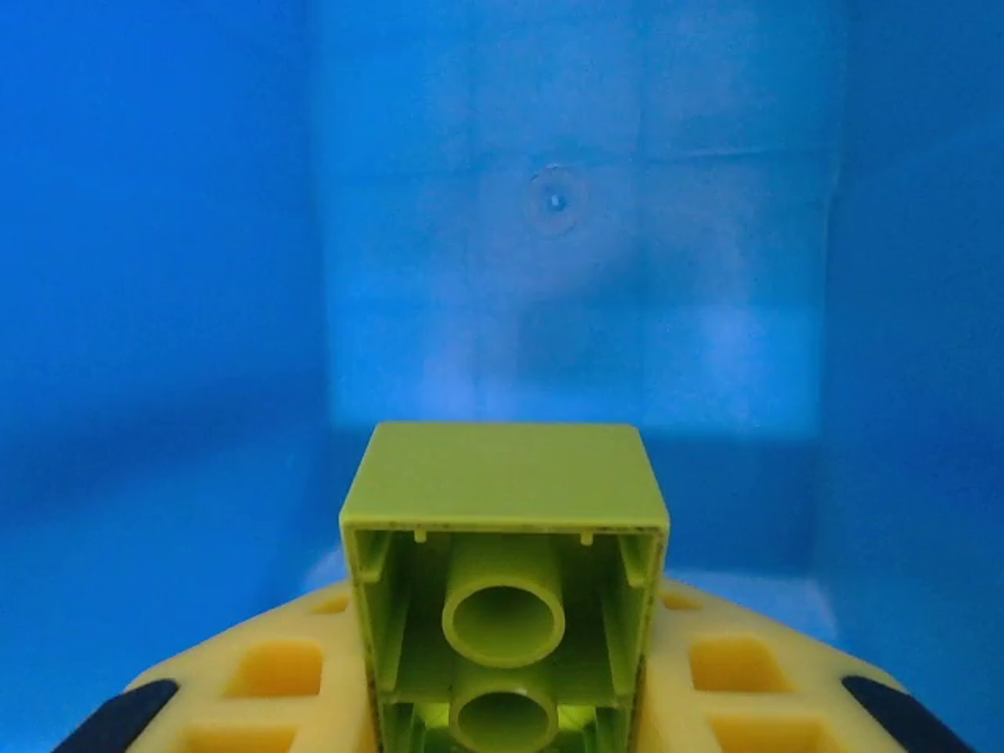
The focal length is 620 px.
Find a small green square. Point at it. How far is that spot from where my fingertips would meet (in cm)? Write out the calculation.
Where the fingertips would meet: at (504, 611), depth: about 9.3 cm
Small green square: at (545, 565), depth: about 6.9 cm
Ahead = object depth - fingertip depth = 6.9 - 9.3 = -2.4 cm
Right of the fingertips: about 0.4 cm
Down from the fingertips: about -1.4 cm
Total distance = sqrt(ahead^2 + right^2 + down^2) = sqrt((-2.4)^2 + 0.4^2 + (-1.4)^2) = 2.8 cm
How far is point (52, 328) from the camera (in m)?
0.090
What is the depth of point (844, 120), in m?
0.133
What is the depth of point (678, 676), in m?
0.064
